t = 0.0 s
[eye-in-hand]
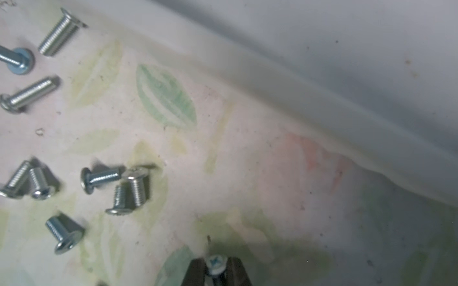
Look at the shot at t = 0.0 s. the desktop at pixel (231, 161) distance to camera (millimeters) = 104
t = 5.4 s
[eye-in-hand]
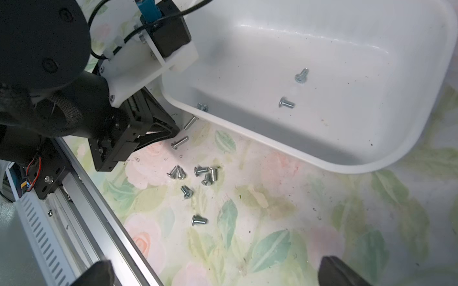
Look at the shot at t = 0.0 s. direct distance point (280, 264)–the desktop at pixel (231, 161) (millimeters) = 51
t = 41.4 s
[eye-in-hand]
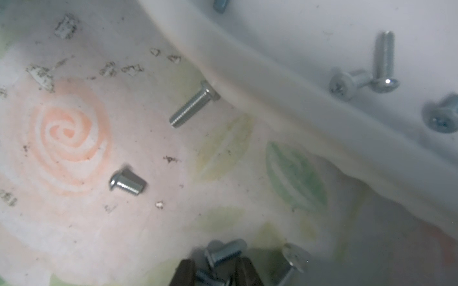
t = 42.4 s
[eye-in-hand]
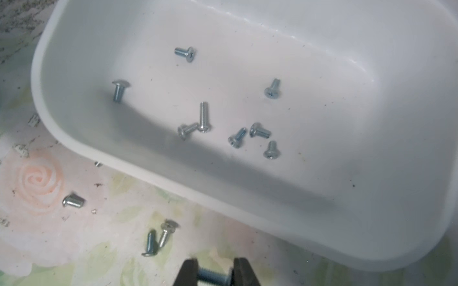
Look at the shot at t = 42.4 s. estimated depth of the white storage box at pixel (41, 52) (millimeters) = 111
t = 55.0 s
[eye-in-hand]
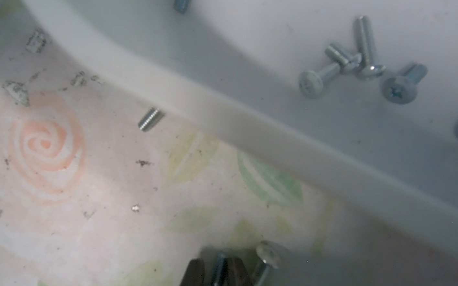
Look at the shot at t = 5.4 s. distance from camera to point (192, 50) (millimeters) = 196
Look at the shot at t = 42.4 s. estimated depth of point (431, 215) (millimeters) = 133
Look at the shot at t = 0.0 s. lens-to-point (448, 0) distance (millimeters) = 110
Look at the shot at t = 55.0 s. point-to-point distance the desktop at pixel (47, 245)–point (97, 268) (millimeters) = 26
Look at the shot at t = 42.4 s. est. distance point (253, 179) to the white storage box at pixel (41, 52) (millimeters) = 161
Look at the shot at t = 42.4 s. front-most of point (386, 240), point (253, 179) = point (386, 240)
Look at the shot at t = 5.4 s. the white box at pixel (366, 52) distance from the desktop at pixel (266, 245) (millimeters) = 221
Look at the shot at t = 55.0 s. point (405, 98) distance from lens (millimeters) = 100
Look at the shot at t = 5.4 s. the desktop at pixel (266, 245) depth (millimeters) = 233
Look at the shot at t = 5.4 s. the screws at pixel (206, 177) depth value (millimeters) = 265
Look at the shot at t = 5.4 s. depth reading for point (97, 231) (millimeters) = 293
